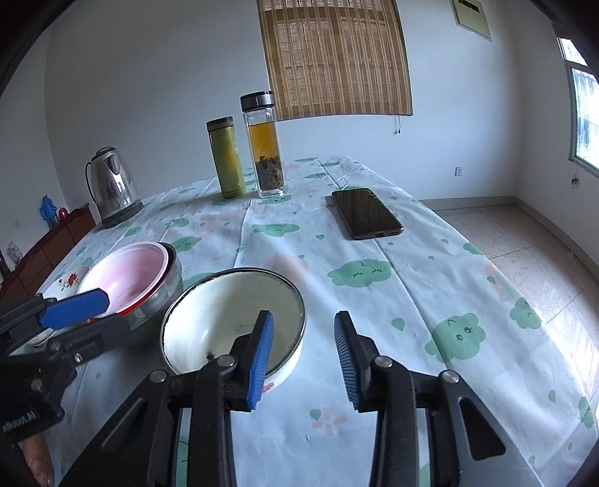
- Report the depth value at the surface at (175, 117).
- Approx. 1.363 meters.
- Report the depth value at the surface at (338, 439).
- Approx. 0.109 meters.
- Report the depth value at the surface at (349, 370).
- Approx. 0.081 meters.
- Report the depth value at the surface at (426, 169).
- Approx. 1.801 meters.
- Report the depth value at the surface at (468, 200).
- Approx. 1.964 meters.
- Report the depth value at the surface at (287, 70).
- Approx. 1.325 meters.
